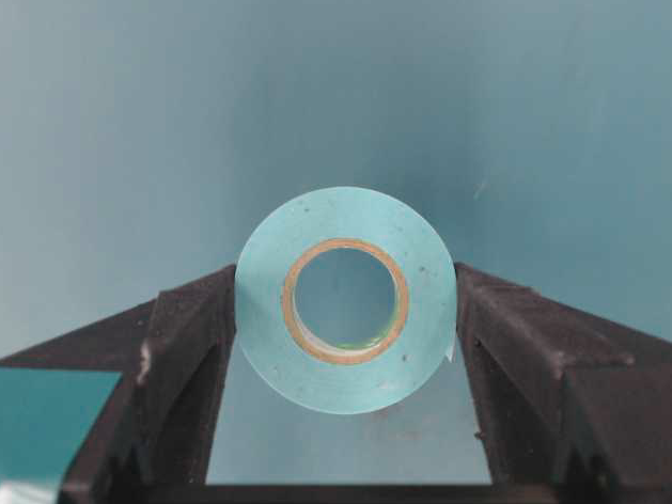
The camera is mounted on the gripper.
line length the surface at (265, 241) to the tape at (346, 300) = 6 centimeters
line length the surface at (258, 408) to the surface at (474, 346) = 10 centimeters
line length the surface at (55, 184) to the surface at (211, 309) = 11 centimeters
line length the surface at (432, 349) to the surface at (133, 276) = 10 centimeters
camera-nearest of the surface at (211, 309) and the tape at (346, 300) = the surface at (211, 309)
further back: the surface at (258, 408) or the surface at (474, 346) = the surface at (258, 408)
